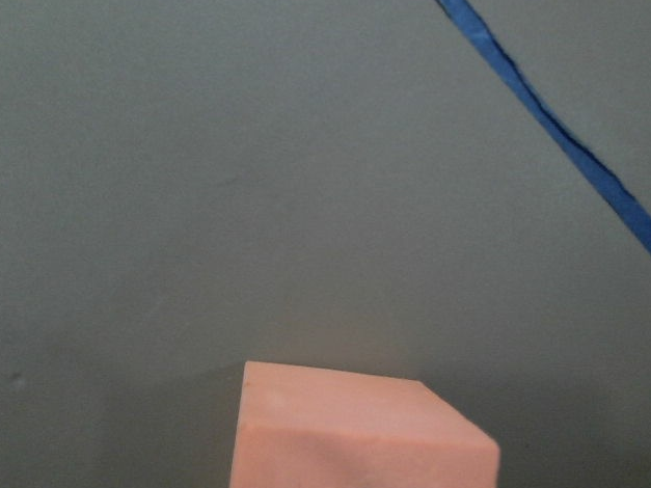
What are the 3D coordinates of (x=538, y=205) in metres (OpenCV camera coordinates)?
(0.078, -0.014, 0.176)

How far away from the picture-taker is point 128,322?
15.9 cm

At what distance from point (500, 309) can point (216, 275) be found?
101 millimetres

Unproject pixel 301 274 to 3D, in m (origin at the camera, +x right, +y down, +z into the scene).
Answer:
(-0.008, 0.011, 0.166)

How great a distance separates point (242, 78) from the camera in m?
0.164

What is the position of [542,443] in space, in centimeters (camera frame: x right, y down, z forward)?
(7.9, 7.3, 17.5)

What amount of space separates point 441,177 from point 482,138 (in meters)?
0.021

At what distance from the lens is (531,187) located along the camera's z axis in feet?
0.577

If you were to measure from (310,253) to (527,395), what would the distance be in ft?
0.310

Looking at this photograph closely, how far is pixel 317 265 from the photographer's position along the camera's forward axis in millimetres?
166

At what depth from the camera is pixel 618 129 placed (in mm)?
180

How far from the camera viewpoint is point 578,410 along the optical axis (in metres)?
0.177

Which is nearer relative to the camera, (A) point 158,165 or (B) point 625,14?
(A) point 158,165

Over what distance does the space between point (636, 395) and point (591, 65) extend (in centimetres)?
12.4

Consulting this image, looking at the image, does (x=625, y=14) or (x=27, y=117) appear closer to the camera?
(x=27, y=117)

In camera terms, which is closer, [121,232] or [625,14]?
[121,232]

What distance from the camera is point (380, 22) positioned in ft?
0.557

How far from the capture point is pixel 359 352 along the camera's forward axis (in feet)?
0.550

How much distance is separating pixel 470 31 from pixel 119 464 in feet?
0.629

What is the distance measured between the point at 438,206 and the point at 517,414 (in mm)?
81

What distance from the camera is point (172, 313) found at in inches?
6.32
